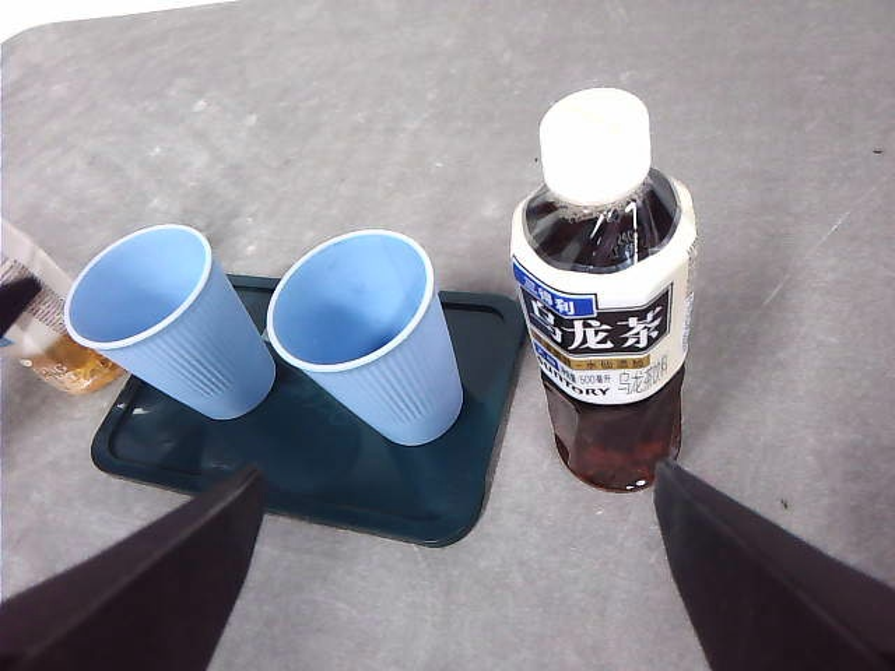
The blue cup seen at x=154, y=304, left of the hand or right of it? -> For the blue cup seen at x=154, y=304, it's left.
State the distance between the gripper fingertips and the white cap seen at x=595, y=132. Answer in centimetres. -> Around 10.9 centimetres to the white cap seen at x=595, y=132.
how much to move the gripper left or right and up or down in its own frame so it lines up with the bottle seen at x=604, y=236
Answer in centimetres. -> The in-plane displacement from the gripper axis to the bottle seen at x=604, y=236 amounts to 4.3 centimetres right and 3.1 centimetres up.
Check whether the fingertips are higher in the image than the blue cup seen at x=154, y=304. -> No.
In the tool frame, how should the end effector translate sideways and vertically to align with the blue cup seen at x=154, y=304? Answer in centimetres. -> Aligning the claw with the blue cup seen at x=154, y=304 in the tool frame takes 18.2 centimetres left and 4.8 centimetres down.
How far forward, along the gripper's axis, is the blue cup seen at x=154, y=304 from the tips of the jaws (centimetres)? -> Estimated 25.6 centimetres.
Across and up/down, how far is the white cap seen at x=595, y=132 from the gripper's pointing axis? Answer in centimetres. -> To line the gripper up with the white cap seen at x=595, y=132 in its own frame, it should move 3.8 centimetres right and 6.1 centimetres up.
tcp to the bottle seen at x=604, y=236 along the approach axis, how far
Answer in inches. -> 3.3 inches or so.
